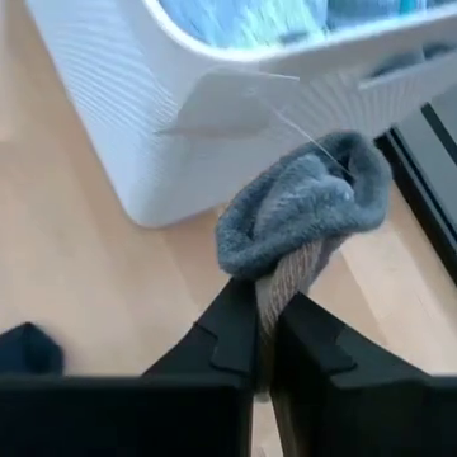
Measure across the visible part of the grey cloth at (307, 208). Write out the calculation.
True size ≈ 4.6 cm
Edge pixels: (225, 270), (381, 154)
Apparent size = √((381 - 225)² + (270 - 154)²) = 194 px
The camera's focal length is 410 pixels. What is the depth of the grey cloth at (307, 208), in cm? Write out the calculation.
Distance from the camera = focal length × true size / apparent size = 410 × 4.6 / 194 = 9.7 cm
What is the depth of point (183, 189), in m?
0.264
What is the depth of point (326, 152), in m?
0.100
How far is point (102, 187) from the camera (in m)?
0.327
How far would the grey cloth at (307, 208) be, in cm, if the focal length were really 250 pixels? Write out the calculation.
Distance from the camera = focal length × true size / apparent size = 250 × 4.6 / 194 = 5.9 cm
